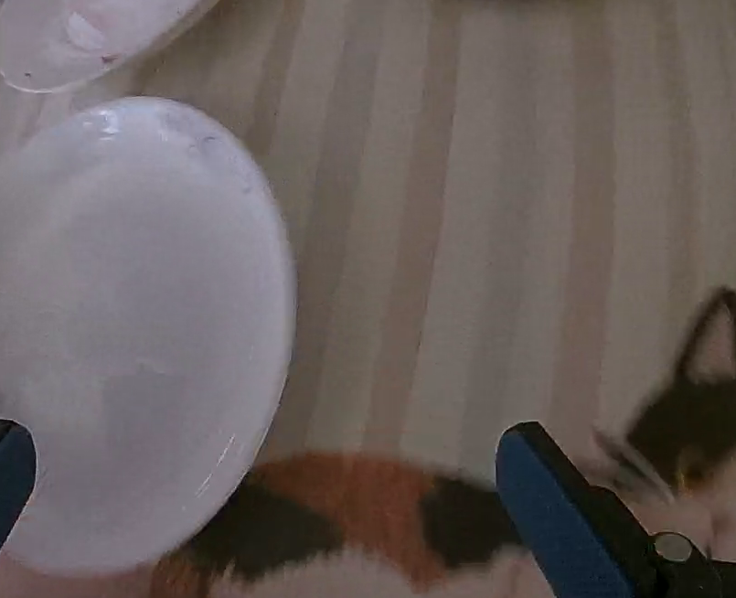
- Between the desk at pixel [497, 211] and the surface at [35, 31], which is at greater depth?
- the surface at [35, 31]
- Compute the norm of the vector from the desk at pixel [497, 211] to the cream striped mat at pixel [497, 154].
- 24 mm
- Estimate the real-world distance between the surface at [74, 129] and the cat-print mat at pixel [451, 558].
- 250 mm
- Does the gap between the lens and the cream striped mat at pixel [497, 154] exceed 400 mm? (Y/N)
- N
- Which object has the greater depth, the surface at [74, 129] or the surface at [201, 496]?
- the surface at [74, 129]
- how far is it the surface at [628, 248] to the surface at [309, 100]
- 148 mm
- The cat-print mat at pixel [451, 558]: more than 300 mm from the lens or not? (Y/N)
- N
